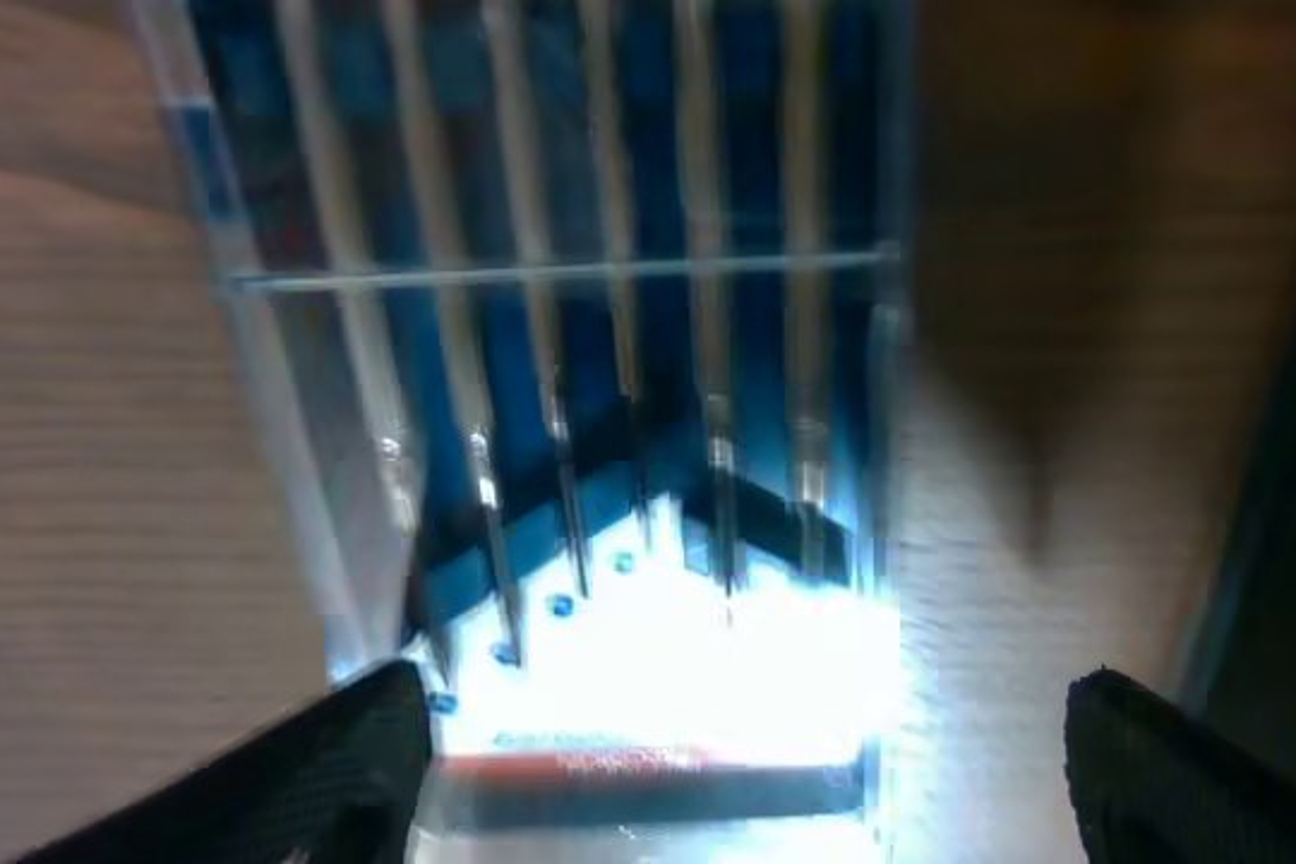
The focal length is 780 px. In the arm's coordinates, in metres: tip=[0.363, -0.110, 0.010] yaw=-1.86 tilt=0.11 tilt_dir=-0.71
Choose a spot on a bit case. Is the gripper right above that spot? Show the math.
Bit case: at (550, 202)
Where the gripper would land: (740, 635)
Error right in the picture ≈ -0.022 m
Error up in the picture ≈ 0.058 m
Picture right, in the arm's axes = (cos(yaw), sin(yaw)) = (cos(-1.86), sin(-1.86)) = (-0.285, -0.958)
Picture up, in the arm's axes = (-sin(yaw), cos(yaw)) = (0.958, -0.285)
Move = error right · picture right + error up · picture up = -0.022 · (-0.285, -0.958) + 0.058 · (0.958, -0.285) = (0.062, 0.005) m
Goal = tip + move = (0.363, -0.110) + (0.062, 0.005) = (0.425, -0.105) m
Distance to move = √(0.062² + 0.005²) = 0.062 m
Lined up (within 0.02 m)? 0.062 ≥ 0.02, so no
